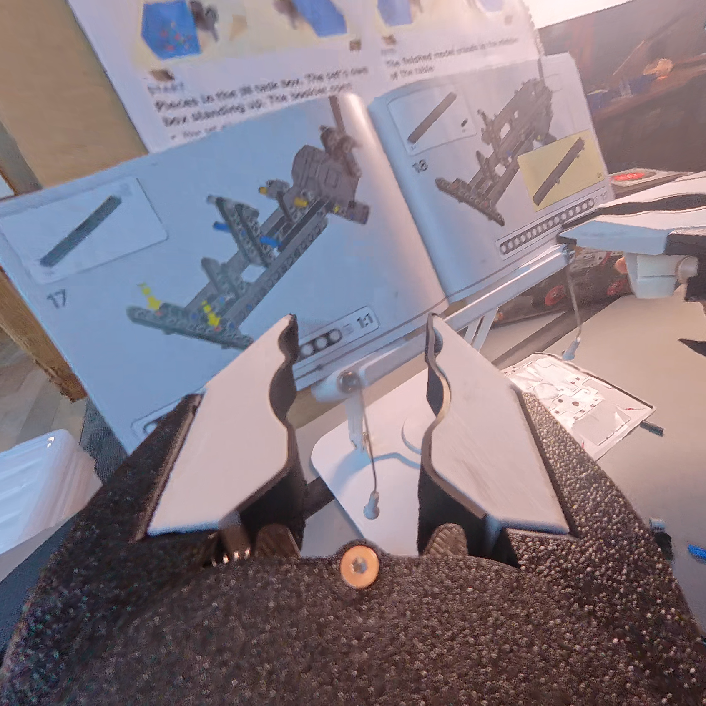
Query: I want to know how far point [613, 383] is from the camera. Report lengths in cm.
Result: Approx. 33.5 centimetres.
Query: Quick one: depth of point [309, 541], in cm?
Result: Approx. 28.3 centimetres.
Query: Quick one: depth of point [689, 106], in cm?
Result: Approx. 82.1 centimetres.
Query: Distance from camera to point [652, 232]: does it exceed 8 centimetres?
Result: Yep.
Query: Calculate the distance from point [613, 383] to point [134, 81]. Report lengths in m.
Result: Approx. 0.437 metres.
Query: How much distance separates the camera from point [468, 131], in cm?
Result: Approx. 21.3 centimetres.
